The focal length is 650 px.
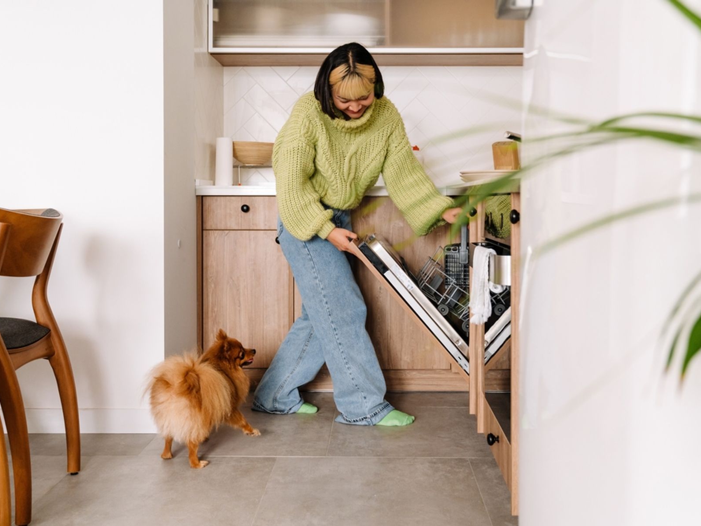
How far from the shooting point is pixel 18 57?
7.78ft

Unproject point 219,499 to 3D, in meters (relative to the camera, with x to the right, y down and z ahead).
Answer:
(-0.37, 0.67, 1.83)

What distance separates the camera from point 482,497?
5.97 feet

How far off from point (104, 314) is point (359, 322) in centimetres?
96

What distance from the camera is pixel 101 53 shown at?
2373mm

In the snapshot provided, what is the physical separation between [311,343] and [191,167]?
92 centimetres

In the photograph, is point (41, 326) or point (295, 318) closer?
point (41, 326)

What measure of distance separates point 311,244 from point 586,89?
180 cm

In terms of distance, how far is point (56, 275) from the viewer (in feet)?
7.86

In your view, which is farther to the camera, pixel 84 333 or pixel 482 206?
pixel 84 333

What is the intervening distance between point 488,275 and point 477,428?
2.40 feet

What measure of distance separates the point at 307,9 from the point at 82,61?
1.21 m

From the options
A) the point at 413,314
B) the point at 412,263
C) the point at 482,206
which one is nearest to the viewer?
the point at 482,206

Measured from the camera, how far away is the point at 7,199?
240 centimetres

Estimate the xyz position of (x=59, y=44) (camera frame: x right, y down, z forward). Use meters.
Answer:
(-1.06, -0.80, 2.37)

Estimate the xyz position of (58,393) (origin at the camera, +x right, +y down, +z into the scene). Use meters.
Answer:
(-1.09, 0.49, 2.42)

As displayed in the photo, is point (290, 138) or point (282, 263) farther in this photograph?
point (282, 263)

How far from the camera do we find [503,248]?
5.98 ft

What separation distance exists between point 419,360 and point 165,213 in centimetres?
127

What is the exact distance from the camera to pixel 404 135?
2544 millimetres

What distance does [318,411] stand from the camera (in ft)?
8.86

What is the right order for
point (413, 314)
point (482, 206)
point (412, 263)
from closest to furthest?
1. point (482, 206)
2. point (413, 314)
3. point (412, 263)

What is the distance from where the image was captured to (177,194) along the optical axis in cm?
259
